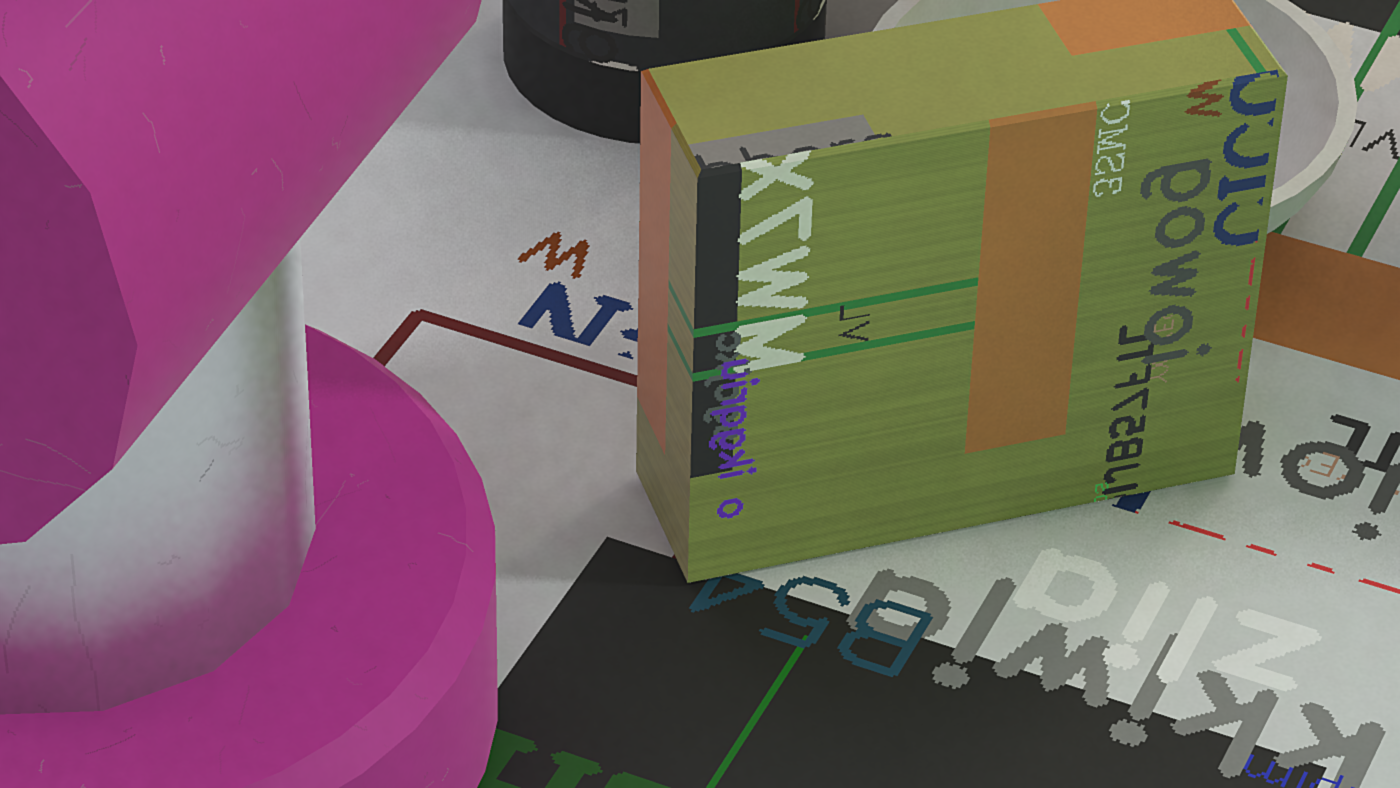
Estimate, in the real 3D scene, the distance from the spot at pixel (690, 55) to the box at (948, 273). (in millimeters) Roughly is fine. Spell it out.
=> one hundred ten millimetres
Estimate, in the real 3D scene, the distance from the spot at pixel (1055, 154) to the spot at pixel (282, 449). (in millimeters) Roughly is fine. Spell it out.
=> one hundred twenty millimetres
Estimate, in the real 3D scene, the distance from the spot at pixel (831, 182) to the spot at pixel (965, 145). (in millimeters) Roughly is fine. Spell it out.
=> twenty millimetres
